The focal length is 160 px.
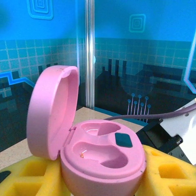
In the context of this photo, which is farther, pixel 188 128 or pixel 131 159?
pixel 188 128

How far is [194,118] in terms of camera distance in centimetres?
20.6

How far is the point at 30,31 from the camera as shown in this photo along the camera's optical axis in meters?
0.603

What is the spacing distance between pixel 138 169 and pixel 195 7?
2.343 feet

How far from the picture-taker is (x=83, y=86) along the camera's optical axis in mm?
940

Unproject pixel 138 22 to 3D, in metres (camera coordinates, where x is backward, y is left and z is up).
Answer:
(-0.702, -0.182, 0.336)

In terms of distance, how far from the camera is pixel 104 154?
7.3 centimetres

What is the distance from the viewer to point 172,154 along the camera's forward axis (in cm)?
19.2

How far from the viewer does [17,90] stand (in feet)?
2.010

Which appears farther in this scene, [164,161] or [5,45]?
[5,45]

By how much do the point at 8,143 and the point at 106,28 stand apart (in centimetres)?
68.4

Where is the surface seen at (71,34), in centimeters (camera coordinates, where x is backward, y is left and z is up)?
(-77.1, 12.8, 30.6)

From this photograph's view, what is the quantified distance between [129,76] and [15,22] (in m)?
0.536

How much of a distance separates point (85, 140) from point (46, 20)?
27.37 inches

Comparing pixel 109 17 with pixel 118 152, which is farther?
pixel 109 17

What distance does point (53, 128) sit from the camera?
0.073 meters

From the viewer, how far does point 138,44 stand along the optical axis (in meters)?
0.731
